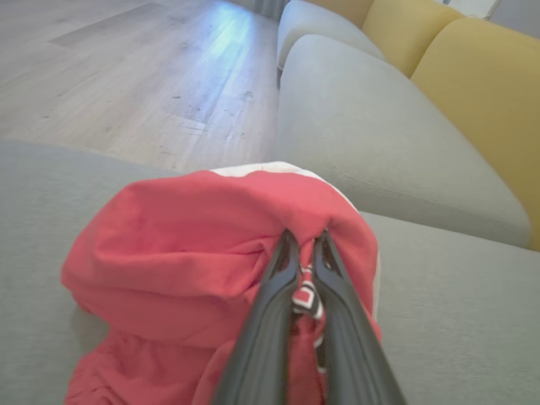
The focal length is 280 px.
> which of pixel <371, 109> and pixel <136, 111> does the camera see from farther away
Of pixel <371, 109> and pixel <136, 111>, the one farther from the camera is pixel <136, 111>.
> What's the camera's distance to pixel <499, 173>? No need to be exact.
The distance between the lens and pixel <499, 173> is 71 centimetres.
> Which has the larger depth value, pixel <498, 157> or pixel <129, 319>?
Of pixel <498, 157> and pixel <129, 319>, the one sitting further away is pixel <498, 157>.
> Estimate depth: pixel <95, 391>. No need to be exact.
Pixel <95, 391> lies at roughly 14 centimetres from the camera.
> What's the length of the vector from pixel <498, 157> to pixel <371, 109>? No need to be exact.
Measured in 3D, the distance from pixel <498, 157> to pixel <371, 109> is 44 centimetres.
